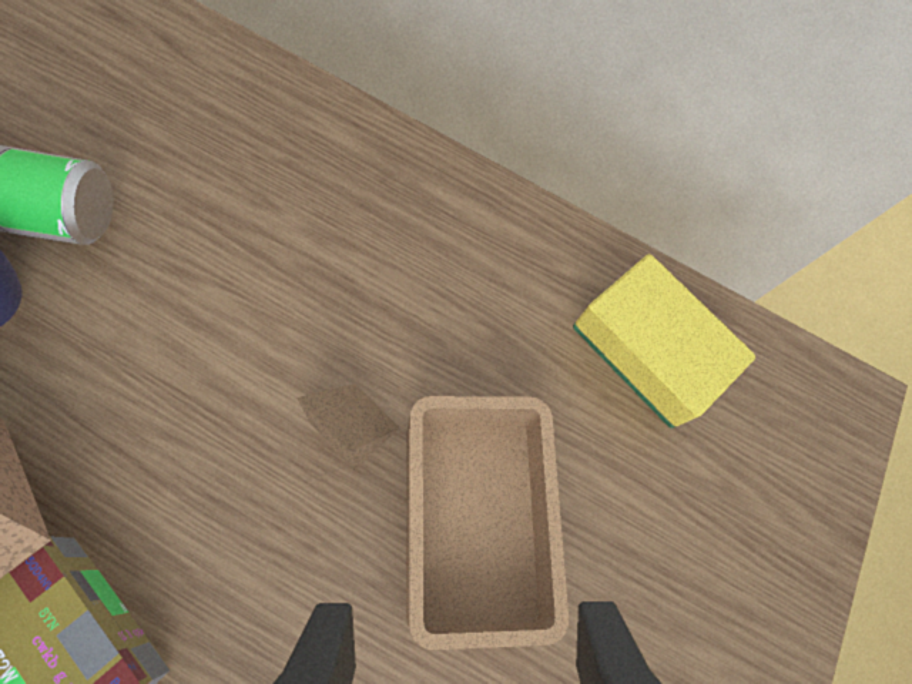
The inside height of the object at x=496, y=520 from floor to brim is 1.4 inches.
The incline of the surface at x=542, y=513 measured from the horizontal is 89°.
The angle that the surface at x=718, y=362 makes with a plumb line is 90°.
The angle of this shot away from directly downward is 21°.
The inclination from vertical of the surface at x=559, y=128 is 0°.
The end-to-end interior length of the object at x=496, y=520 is 4.6 inches.
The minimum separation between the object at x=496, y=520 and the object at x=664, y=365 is 2.7 inches.
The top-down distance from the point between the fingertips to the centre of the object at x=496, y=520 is 2.1 inches.
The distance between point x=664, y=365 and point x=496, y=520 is 5.6 inches.
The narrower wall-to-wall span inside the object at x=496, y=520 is 2.7 inches.
